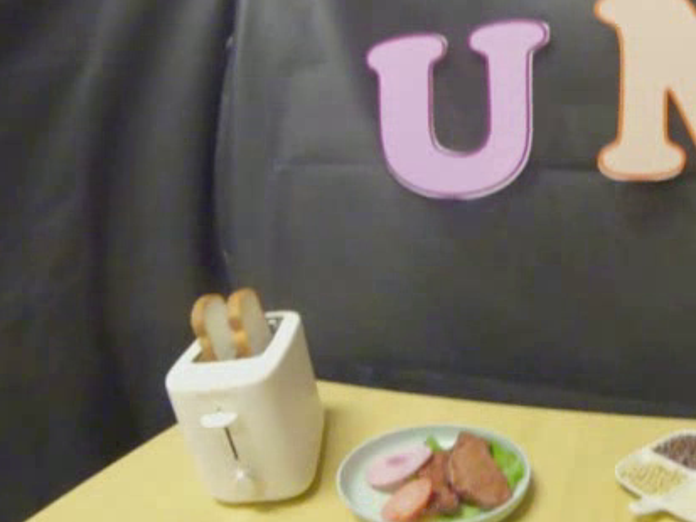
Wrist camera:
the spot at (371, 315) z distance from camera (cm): 92.5
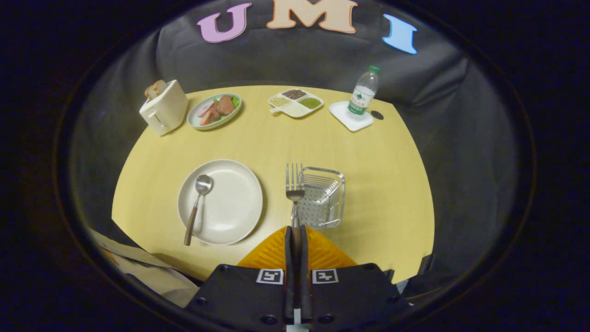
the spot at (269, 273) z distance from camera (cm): 6.0
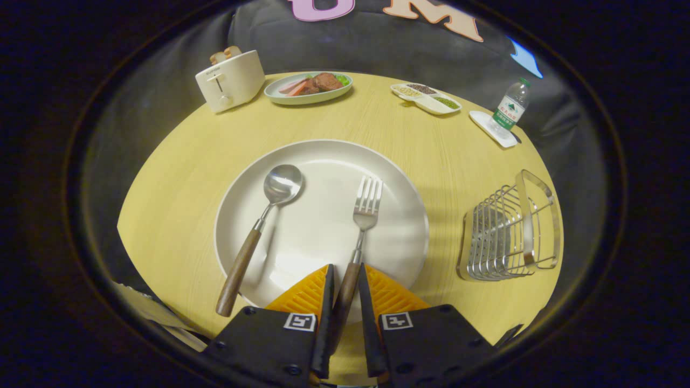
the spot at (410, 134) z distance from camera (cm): 27.9
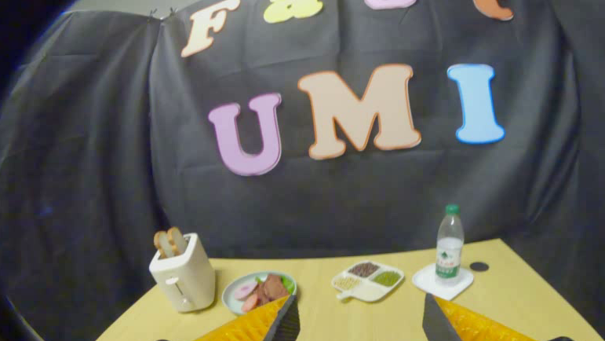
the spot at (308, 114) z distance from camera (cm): 78.7
